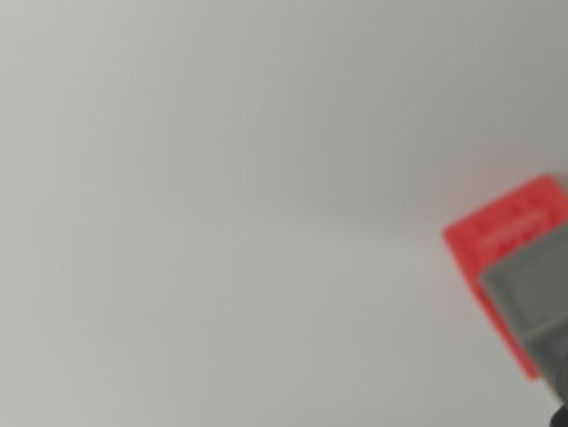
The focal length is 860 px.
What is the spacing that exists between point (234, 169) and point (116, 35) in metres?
0.08

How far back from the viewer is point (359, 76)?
1.250ft

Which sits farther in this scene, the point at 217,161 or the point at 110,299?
the point at 110,299

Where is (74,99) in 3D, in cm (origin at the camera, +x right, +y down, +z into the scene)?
(-9.4, -5.1, 38.0)

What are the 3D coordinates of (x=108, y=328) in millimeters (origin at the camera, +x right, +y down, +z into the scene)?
(-87, 57, 429)

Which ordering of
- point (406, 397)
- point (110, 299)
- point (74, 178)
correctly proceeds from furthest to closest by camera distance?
point (406, 397) > point (110, 299) > point (74, 178)

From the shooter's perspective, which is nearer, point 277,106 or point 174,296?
point 277,106

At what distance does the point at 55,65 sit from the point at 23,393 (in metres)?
0.17

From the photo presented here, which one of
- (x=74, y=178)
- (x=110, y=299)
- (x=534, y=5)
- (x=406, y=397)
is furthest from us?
(x=406, y=397)

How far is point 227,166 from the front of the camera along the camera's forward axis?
1.300ft

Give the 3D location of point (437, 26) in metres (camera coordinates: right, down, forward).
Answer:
(0.066, -0.081, 0.373)

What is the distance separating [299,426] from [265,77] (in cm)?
18.6

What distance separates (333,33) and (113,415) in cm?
22.6

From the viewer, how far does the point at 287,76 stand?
380 millimetres

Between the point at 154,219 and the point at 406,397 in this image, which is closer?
the point at 154,219

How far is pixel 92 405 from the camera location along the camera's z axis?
448 mm

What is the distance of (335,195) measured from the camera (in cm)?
40.4

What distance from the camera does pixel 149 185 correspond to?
39.9cm

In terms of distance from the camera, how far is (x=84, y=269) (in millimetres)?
415

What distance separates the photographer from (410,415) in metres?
0.46

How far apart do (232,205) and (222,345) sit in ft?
0.25

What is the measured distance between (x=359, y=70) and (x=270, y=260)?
101 millimetres

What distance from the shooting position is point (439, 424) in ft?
1.50
